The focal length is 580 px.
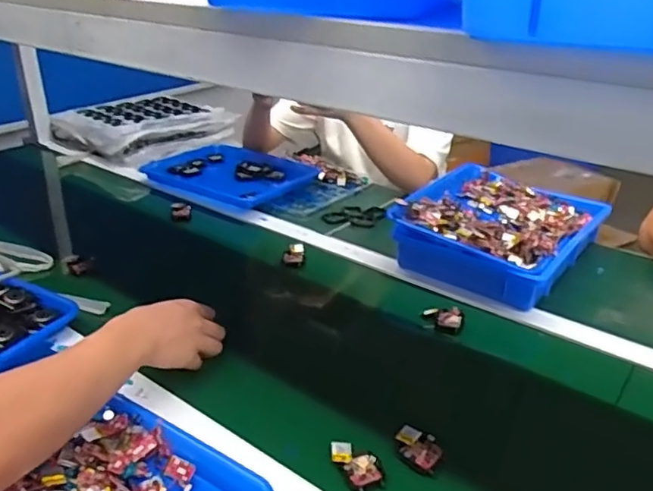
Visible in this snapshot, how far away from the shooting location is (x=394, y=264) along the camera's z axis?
93.2cm

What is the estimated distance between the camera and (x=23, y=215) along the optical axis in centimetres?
141.1

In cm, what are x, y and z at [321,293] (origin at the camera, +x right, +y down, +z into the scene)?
(-1.0, 10.2, 125.1)

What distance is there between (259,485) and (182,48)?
37.8 cm

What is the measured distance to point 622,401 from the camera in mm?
669

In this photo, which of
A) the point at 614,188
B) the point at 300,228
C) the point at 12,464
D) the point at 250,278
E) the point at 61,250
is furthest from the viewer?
the point at 614,188

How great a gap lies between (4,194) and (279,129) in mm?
655

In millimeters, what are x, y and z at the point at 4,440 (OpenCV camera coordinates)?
(-246, 149, 446)

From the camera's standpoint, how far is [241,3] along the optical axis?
0.39 m

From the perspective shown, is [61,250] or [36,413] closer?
[36,413]

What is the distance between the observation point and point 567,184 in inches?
94.15

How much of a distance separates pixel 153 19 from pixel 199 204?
0.65 m

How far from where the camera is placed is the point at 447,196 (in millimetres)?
949

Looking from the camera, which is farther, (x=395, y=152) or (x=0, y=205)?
(x=0, y=205)

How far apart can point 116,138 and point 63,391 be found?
0.83 metres

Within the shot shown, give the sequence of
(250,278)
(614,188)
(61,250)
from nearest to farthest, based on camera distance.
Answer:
1. (250,278)
2. (61,250)
3. (614,188)

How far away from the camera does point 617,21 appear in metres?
0.26

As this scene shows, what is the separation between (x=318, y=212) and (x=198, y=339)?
46.8cm

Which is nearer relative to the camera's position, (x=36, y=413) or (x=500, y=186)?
(x=36, y=413)

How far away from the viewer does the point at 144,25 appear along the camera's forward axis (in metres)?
0.46

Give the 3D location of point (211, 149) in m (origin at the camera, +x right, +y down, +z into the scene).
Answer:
(-0.256, -0.212, 1.299)

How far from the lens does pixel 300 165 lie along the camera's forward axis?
1.22 m

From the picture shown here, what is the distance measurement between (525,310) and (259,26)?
22.19 inches
